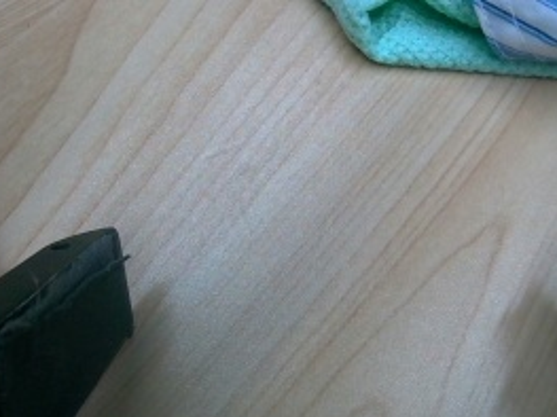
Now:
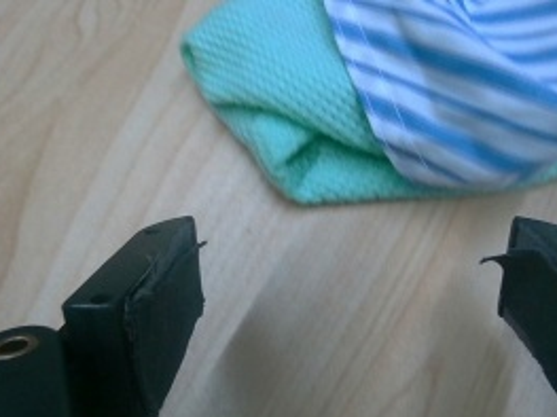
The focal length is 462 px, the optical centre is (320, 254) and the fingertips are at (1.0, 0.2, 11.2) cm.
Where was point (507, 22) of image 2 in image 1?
out of view
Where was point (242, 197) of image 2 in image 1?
[316, 47]
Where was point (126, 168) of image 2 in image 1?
[194, 10]
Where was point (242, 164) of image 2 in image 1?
[320, 16]
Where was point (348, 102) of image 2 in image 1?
out of view
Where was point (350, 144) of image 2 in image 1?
[436, 6]
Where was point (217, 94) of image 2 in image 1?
out of view
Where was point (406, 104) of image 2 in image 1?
out of view
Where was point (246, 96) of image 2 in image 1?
out of view
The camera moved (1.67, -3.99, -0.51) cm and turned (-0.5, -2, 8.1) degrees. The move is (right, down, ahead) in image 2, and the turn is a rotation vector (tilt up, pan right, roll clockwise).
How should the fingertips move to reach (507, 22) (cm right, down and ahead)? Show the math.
In image 1: out of view, so can't triangulate
Estimated depth ≈ 11.8 cm
Right of the camera = (x - centre x) × depth / focal length = (507 - 320) × 11.8 / 462 = 4.8 cm
Down from the camera = (y - centre y) × depth / focal length = (22 - 254) × 11.8 / 462 = -5.9 cm
Offset = (right, down, depth) - fingertips = (4.8, -5.9, 11.8) - (1.0, 0.2, 11.2) = (3.8, -6.1, 0.6) cm
If I closed now, would that point be between the fingertips? no
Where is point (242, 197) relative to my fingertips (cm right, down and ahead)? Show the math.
In image 1: (316, 47)
Lens distortion: small
Without the rotation = (316, 47) rotated by (0.5, 2, -8.1) degrees = (303, 44)
Parallax in y = 44 - 197 = -153 px
Pixels from centre = 44 - 254 = -210 px
Depth = (focal length × move down - pixels from centre × move ahead) / parallax = (462 × (-3.99) - (-210) × (-0.51)) / (-153) = (-1843.38 - 107.1) / (-153) = -1950.48 / (-153) = 12.7 cm
Right of the camera = (x - centre x) × depth / focal length = (242 - 320) × 12.7 / 462 = -2.1 cm
Down from the camera = (y - centre y) × depth / focal length = (197 - 254) × 12.7 / 462 = -1.6 cm
Offset = (right, down, depth) - fingertips = (-2.1, -1.6, 12.7) - (1.0, 0.2, 11.2) = (-3.1, -1.8, 1.5) cm
If I closed now, would that point be between the fingertips? no
